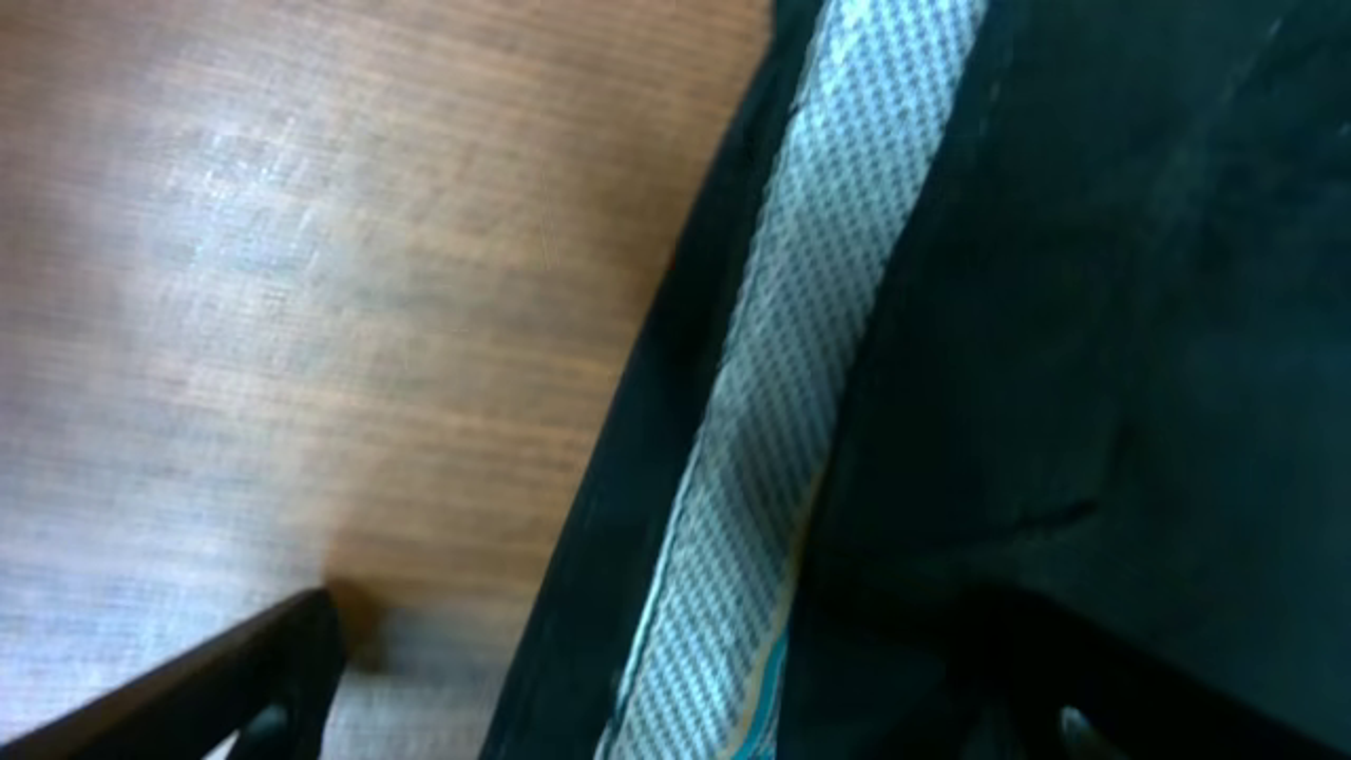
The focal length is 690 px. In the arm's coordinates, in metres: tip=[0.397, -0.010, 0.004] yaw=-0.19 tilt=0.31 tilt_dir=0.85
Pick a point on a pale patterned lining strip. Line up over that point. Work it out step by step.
Pale patterned lining strip: at (824, 359)
Spot straight below the gripper: (663, 600)
Offset right in the picture: about 0.025 m
Offset up in the picture: about 0.035 m
Picture right, in the arm's axes = (cos(yaw), sin(yaw)) = (cos(-0.19), sin(-0.19)) = (0.982, -0.189)
Picture up, in the arm's axes = (-sin(yaw), cos(yaw)) = (0.189, 0.982)
Move = offset right * picture right + offset up * picture up = 0.025 * (0.982, -0.189) + 0.035 * (0.189, 0.982) = (0.031, 0.030) m
New position = tip + move = (0.397, -0.010) + (0.031, 0.030) = (0.428, 0.020) m
Length of the move = sqrt(0.031^2 + 0.030^2) = 0.043 m
Lined up to begin with (within 0.02 m)? 0.043 >= 0.02, so no
